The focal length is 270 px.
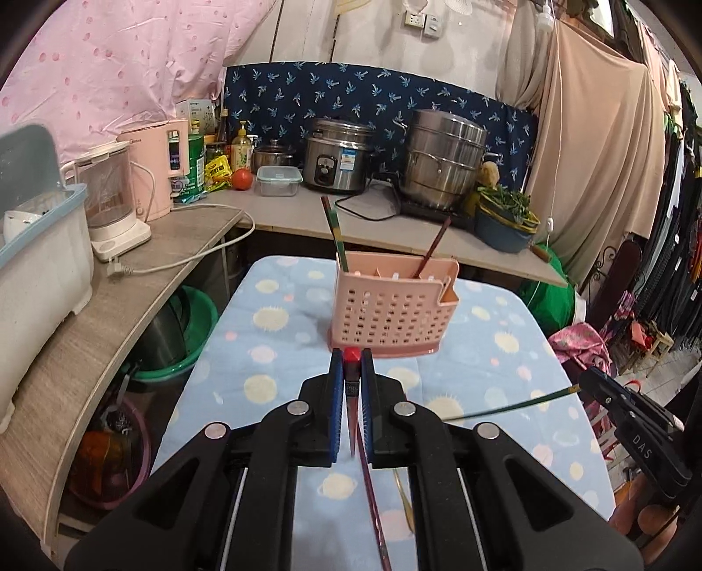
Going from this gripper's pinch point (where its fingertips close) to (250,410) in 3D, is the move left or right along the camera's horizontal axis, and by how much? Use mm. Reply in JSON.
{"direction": "left", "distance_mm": 131}

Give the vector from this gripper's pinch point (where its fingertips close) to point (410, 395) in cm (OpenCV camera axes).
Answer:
(8.4, 12.4, 22.7)

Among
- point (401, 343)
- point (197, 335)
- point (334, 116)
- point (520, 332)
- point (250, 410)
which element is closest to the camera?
point (250, 410)

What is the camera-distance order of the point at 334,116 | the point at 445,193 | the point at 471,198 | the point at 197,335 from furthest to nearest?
the point at 334,116 → the point at 471,198 → the point at 445,193 → the point at 197,335

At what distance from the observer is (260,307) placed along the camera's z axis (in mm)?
467

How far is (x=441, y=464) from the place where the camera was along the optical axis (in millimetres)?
49

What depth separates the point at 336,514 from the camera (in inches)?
8.35

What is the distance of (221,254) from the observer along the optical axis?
2.245ft

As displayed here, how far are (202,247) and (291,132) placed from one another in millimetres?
854

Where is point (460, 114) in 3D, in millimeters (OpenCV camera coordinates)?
(475, -749, 945)

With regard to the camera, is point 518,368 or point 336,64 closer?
point 518,368

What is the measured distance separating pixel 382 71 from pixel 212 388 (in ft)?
3.958

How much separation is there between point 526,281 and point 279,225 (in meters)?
0.924

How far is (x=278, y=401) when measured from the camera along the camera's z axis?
12.73 inches

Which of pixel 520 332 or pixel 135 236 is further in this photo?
pixel 520 332

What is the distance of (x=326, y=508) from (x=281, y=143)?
1.216m

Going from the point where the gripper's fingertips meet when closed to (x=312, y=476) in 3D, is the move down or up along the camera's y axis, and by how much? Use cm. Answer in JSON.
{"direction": "down", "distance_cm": 18.2}

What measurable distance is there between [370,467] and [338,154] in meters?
0.861

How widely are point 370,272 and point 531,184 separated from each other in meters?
1.068

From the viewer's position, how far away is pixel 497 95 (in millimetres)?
949

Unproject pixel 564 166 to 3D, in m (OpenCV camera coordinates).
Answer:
(0.975, -0.543, 0.857)

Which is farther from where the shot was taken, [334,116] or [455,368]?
[334,116]

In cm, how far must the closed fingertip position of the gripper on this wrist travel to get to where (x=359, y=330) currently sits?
25.6

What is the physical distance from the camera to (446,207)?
2.805ft

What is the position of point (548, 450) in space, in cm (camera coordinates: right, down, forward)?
(30.6, 25.8, 27.4)

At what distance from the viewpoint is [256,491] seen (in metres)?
0.041

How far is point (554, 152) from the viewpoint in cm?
83.4
